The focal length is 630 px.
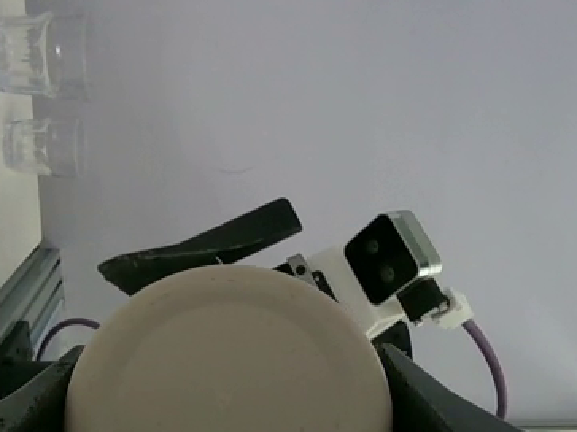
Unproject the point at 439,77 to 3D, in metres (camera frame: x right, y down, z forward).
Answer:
(0.193, -0.177, 0.842)

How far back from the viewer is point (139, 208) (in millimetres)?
832

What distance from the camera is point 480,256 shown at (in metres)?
0.919

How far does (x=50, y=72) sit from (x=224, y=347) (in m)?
0.504

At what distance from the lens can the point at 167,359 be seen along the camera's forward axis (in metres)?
0.112

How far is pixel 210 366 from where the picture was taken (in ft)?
0.368

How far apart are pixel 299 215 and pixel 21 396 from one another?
76.4 centimetres

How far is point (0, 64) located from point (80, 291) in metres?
0.393

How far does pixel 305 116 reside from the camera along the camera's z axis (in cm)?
83.1

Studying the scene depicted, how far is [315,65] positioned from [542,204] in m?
0.379

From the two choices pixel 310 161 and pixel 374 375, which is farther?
pixel 310 161

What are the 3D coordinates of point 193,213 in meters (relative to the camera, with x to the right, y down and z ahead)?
(-0.130, -0.002, 0.844)

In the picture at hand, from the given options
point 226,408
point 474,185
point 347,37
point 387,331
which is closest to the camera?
point 226,408

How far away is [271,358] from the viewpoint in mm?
114

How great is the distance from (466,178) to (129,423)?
0.828m

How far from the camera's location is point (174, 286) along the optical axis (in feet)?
0.401

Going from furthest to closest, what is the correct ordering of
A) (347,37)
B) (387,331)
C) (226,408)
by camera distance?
(347,37) > (387,331) > (226,408)

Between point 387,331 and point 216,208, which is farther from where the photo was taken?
point 216,208

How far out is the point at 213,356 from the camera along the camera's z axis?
0.113 metres

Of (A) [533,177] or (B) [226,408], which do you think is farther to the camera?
(A) [533,177]

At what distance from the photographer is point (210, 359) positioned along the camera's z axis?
113 mm

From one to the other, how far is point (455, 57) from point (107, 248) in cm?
52.2

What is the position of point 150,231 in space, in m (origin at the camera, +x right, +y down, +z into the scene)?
(-0.190, 0.021, 0.843)
